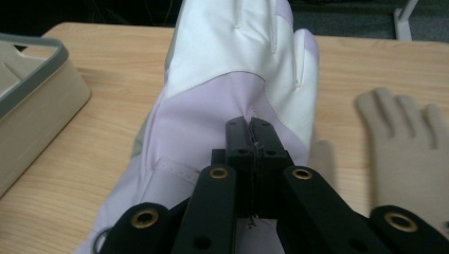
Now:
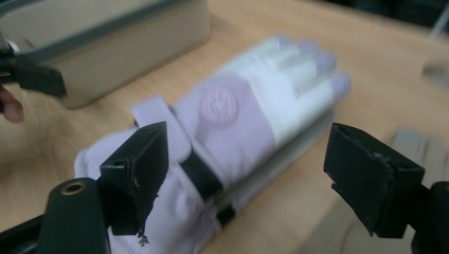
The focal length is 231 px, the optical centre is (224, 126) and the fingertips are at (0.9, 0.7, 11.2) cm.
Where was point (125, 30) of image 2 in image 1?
out of view
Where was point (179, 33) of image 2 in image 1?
[56, 105]
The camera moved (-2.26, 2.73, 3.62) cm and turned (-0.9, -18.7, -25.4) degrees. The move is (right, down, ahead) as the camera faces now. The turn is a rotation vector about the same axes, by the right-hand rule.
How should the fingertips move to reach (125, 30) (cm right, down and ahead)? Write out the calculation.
Same point in image 1: out of view, so can't triangulate
Depth by eye ≈ 27.4 cm
Right of the camera ≈ -11.8 cm
Down from the camera ≈ -11.6 cm
Offset = (right, down, depth) − fingertips = (-11.8, -11.6, 27.4) − (0.9, 0.7, 11.2) = (-12.7, -12.3, 16.2) cm
Is that point where the fingertips would close? no
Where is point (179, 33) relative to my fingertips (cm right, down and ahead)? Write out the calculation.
Same point in image 1: (56, 105)
Lens distortion: small
Without the rotation = (56, 105) rotated by (0.9, 18.7, 25.4) degrees = (171, 60)
Parallax in y = 60 − 33 = 27 px
Pixels from centre = 60 − 126 = -66 px
Depth = (focal length × move down − pixels from centre × move ahead) / parallax = (231 × 2.73 − (-66) × 3.62) / 27 = (630.63 − (-238.92)) / 27 = 869.55 / 27 = 32.2 cm
Right of the camera = (x − centre x) × depth / focal length = (179 − 224) × 32.2 / 231 = -6.3 cm
Down from the camera = (y − centre y) × depth / focal length = (33 − 126) × 32.2 / 231 = -13.0 cm
Offset = (right, down, depth) − fingertips = (-6.3, -13.0, 32.2) − (0.9, 0.7, 11.2) = (-7.2, -13.7, 21.0) cm
Is that point where the fingertips would close? no
